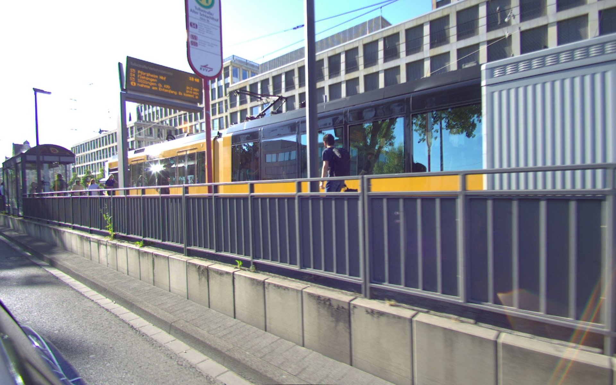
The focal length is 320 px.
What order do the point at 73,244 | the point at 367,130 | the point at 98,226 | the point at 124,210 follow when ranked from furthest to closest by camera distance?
the point at 367,130 > the point at 73,244 > the point at 98,226 > the point at 124,210

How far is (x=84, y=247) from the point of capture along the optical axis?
729 centimetres

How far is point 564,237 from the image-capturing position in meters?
1.72

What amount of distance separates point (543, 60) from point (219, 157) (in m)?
10.9

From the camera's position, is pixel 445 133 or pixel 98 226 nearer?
pixel 98 226

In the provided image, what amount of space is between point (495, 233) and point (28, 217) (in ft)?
49.6

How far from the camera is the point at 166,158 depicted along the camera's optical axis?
570 inches

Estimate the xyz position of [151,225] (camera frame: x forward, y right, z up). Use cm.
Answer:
(508, -241, -52)

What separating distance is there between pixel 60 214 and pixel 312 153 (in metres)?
9.06

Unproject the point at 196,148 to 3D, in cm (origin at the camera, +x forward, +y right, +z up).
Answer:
(1278, -426, 167)

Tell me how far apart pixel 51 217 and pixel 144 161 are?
684cm

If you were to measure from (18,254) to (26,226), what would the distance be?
11.8ft

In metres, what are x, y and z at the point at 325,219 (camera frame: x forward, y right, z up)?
(2.77, 0.19, -0.24)

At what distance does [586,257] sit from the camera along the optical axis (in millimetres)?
1660

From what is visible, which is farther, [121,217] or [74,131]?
[74,131]

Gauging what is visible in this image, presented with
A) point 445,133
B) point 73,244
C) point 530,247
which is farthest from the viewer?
point 445,133

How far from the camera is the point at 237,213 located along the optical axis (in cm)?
359

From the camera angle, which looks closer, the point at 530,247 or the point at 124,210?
the point at 530,247

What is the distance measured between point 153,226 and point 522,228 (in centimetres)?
474

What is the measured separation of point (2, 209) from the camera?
16.5m

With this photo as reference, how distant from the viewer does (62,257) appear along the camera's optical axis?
7.43 metres

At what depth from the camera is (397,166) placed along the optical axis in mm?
7452

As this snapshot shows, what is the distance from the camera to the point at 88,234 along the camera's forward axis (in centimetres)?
724
